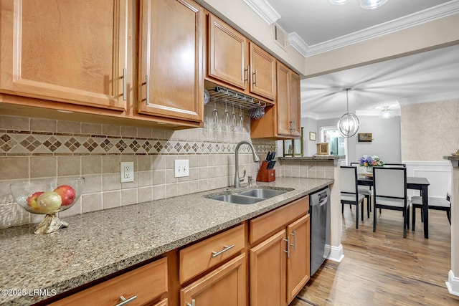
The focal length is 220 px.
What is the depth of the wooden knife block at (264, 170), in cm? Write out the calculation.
Edges: (264, 160), (264, 182)
True span ≈ 22.4 cm
Apparent span = 182 - 160 = 22 px
Distance from the camera = focal length · true span / apparent span = 220 · 22.4 / 22 = 224.0 cm
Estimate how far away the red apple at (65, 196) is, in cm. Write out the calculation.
Edges: (61, 185), (71, 204)
True span ≈ 8.4 cm
Apparent span = √((71 - 61)² + (204 - 185)²) = 21 px
Distance from the camera = focal length · true span / apparent span = 220 · 8.4 / 21 = 88.0 cm
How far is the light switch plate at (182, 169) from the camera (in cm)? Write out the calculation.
Edges: (181, 159), (181, 177)
True span ≈ 13.0 cm
Apparent span = 177 - 159 = 18 px
Distance from the camera = focal length · true span / apparent span = 220 · 13.0 / 18 = 158.9 cm
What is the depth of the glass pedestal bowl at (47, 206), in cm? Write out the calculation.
Edges: (10, 187), (83, 187)
True span ≈ 27.5 cm
Apparent span = 83 - 10 = 73 px
Distance from the camera = focal length · true span / apparent span = 220 · 27.5 / 73 = 82.9 cm
